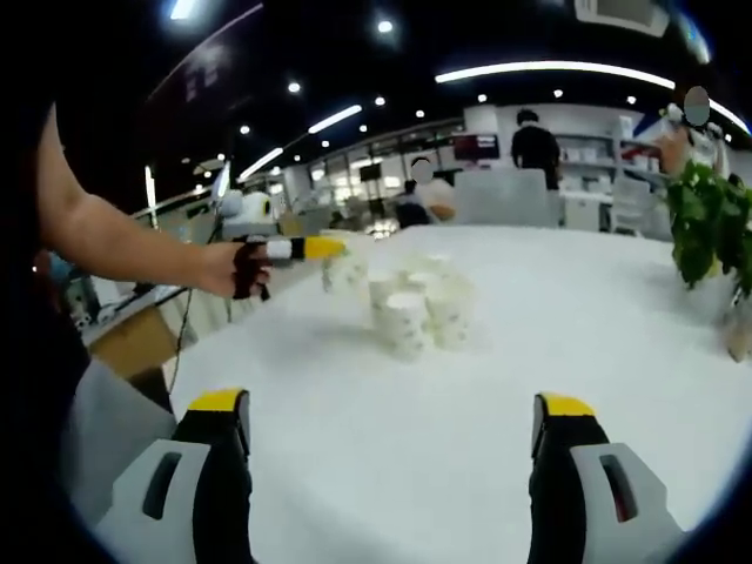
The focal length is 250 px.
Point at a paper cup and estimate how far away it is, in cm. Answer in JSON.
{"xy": [403, 326], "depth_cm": 31.6}
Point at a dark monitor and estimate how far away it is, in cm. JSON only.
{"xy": [471, 147], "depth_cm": 251.9}
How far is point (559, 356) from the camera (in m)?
0.27
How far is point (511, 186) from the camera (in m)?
0.95
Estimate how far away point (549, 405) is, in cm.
8.1
